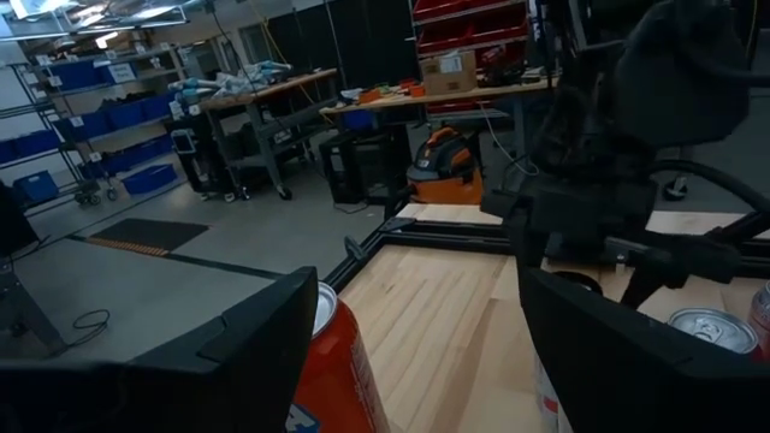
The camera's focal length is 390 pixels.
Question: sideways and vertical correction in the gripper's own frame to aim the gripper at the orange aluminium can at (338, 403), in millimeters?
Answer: To line the gripper up with the orange aluminium can at (338, 403) in its own frame, it should move 33 millimeters to the left and 89 millimeters down.

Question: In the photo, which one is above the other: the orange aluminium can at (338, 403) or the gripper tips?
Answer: In the photo, the gripper tips are above the orange aluminium can at (338, 403).

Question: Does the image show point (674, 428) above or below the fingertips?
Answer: In the image, point (674, 428) is below the fingertips.

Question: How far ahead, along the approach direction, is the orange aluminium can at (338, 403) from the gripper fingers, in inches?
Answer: The axial distance from the jaws to the orange aluminium can at (338, 403) is 1.8 inches.

